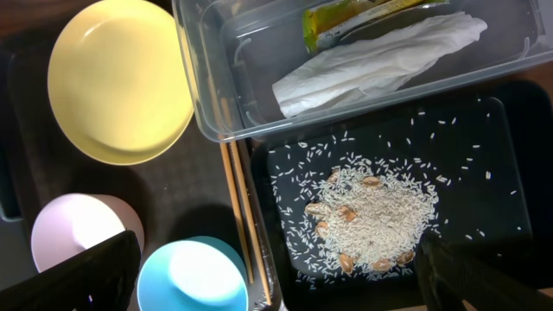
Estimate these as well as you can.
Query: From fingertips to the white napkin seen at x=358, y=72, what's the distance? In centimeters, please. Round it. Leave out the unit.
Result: 22
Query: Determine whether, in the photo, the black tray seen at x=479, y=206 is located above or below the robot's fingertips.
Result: above
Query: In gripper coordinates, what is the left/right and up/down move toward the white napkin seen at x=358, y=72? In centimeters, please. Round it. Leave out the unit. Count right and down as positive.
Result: [8, -3]
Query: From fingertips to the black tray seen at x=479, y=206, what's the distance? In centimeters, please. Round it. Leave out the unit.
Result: 28
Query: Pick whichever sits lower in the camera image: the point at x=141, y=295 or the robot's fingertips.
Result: the point at x=141, y=295
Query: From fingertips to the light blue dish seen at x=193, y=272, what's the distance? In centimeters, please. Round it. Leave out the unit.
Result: 28
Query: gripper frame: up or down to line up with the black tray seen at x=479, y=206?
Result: down
